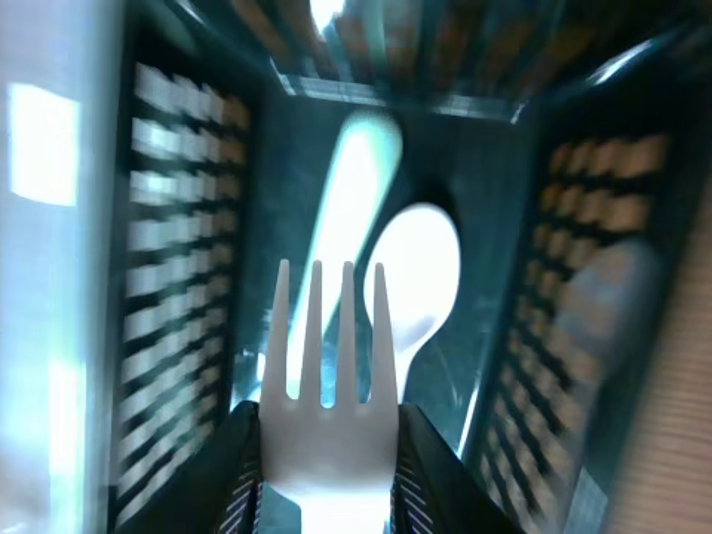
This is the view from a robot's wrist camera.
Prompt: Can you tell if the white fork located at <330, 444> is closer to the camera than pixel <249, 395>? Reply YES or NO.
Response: YES.

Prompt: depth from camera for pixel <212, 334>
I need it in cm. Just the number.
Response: 16.9

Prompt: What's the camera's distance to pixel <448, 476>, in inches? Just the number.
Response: 2.6

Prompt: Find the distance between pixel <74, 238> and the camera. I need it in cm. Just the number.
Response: 19.2

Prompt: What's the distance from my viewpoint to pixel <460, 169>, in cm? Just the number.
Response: 16.3

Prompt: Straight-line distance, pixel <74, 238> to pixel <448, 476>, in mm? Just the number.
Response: 185

